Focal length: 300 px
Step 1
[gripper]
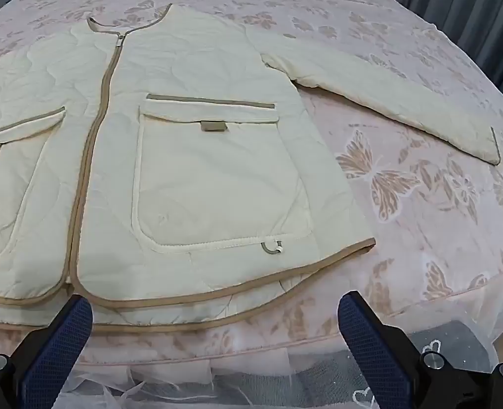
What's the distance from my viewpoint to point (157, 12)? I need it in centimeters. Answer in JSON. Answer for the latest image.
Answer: {"result_cm": 58.6}
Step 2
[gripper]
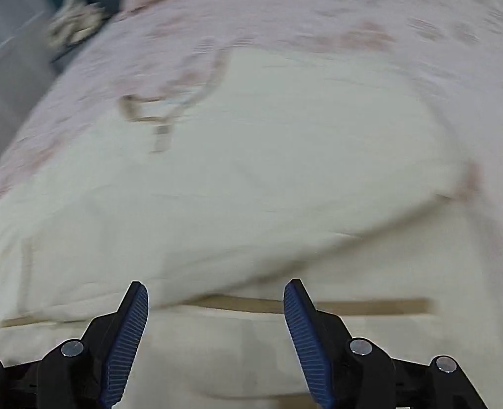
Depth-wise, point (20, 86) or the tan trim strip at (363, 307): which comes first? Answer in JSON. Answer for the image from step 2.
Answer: {"result": "tan trim strip at (363, 307)"}
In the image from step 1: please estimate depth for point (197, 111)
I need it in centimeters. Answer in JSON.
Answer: {"result_cm": 33.3}
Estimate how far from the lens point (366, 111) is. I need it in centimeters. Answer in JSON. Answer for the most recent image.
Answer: {"result_cm": 26.6}
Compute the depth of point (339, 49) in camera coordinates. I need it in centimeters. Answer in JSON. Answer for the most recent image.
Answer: {"result_cm": 38.6}
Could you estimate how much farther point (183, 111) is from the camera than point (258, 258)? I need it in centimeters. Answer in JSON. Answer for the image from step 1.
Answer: {"result_cm": 9.0}
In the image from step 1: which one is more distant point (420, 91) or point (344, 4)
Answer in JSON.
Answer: {"result": "point (344, 4)"}
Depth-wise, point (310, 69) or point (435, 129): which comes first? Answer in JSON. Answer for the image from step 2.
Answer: {"result": "point (435, 129)"}
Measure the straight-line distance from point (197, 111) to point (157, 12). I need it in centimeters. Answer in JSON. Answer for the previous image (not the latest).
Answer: {"result_cm": 44.9}
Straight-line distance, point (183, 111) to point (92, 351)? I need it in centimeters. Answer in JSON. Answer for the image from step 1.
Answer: {"result_cm": 26.5}
